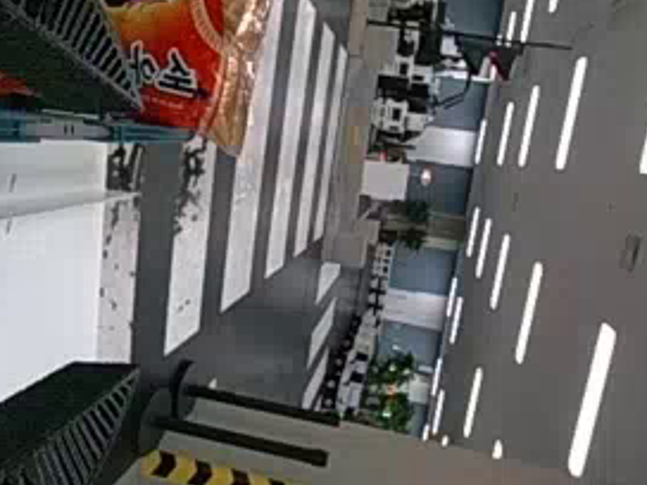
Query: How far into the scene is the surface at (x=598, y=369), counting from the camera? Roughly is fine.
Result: 394 cm.
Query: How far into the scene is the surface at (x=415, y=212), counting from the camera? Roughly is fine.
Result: 1429 cm.
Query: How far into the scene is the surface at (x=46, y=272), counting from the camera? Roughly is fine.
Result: 51 cm.
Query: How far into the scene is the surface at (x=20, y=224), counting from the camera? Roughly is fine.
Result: 46 cm.
